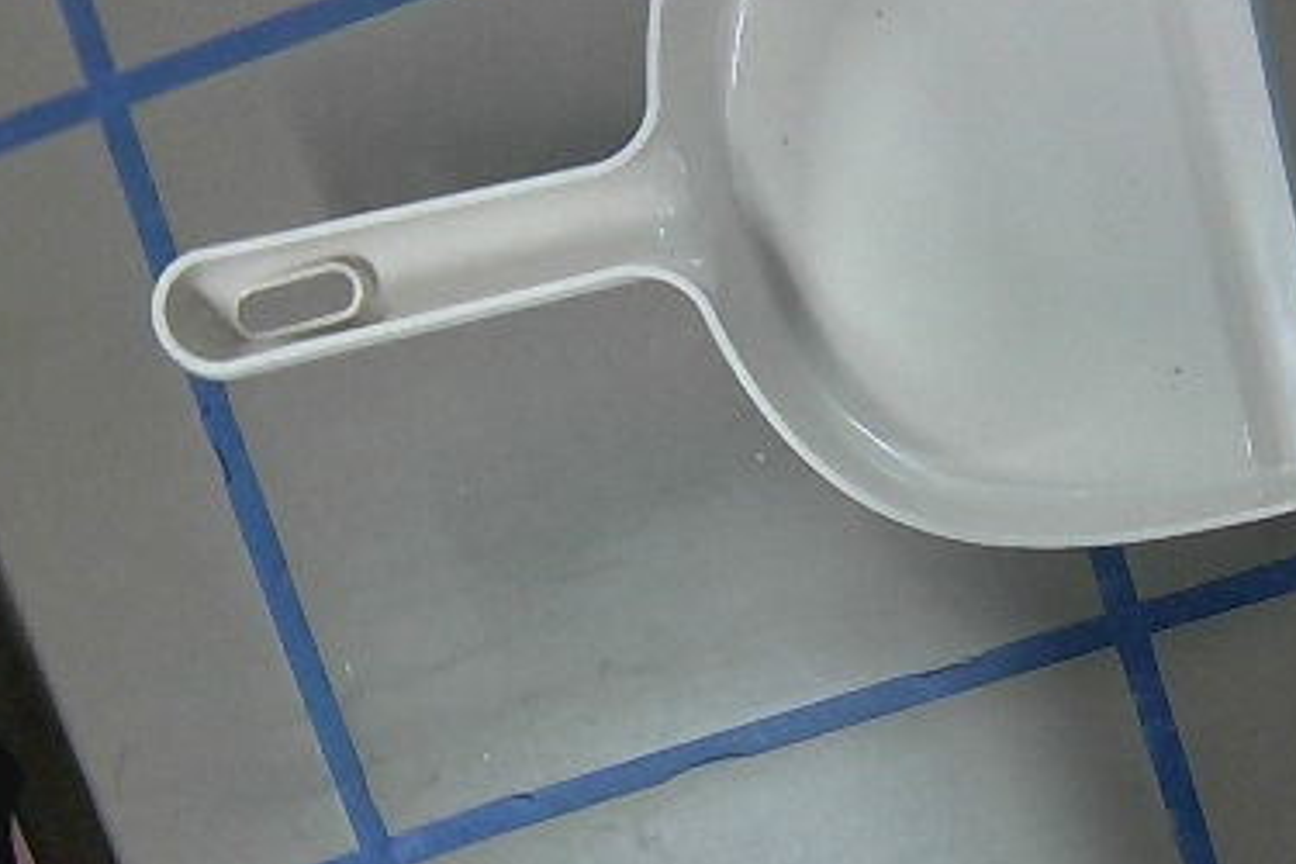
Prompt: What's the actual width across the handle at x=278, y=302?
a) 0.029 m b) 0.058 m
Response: a)

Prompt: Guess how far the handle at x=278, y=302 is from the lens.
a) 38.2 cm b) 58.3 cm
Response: a)

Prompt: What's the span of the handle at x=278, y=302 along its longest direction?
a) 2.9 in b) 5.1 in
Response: b)

